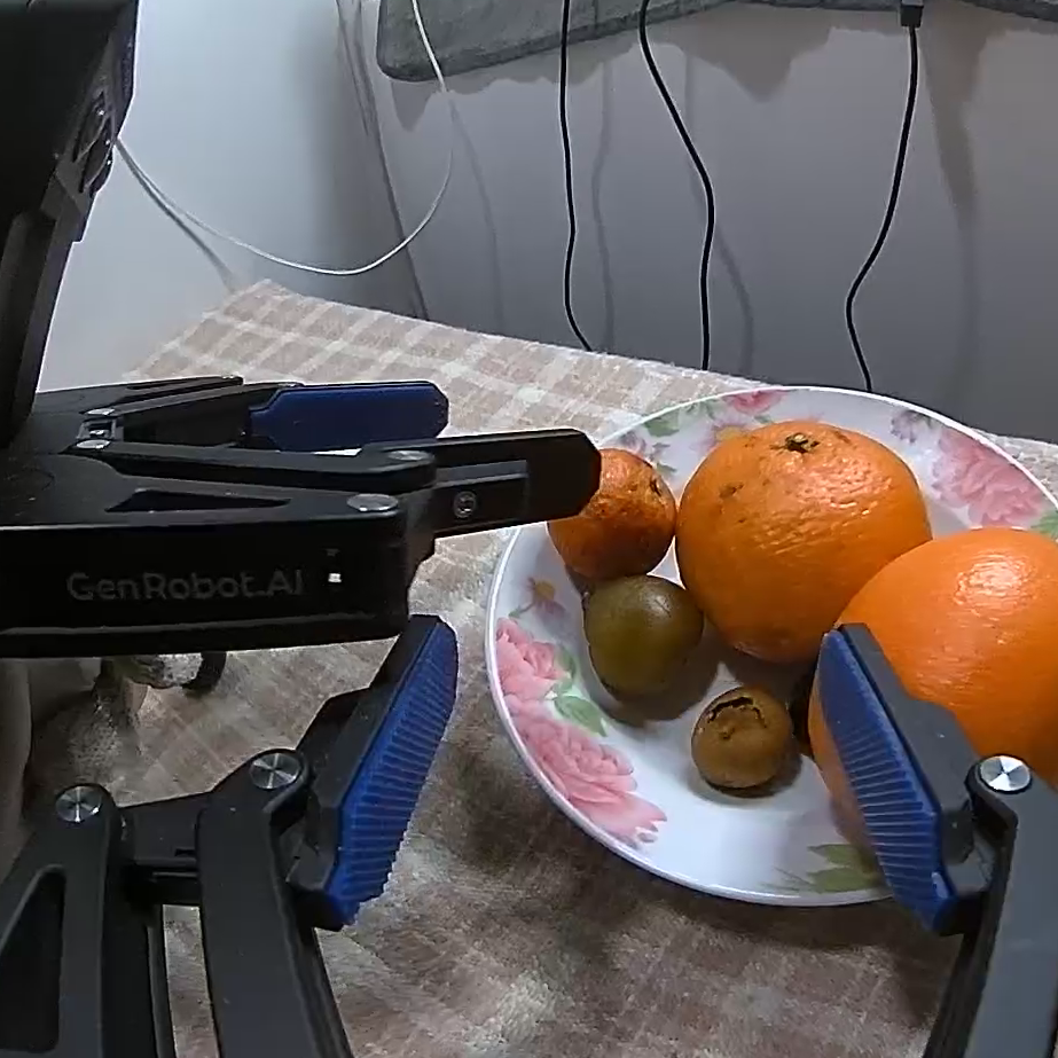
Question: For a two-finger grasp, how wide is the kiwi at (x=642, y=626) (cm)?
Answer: Best guess: 3.1 centimeters.

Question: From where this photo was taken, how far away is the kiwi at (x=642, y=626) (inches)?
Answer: Roughly 7.1 inches from the viewpoint.

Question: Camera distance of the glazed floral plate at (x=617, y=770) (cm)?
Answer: Close to 16.0 centimeters.

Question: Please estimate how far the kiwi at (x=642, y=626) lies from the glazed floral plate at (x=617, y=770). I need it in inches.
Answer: About 1.5 inches apart.

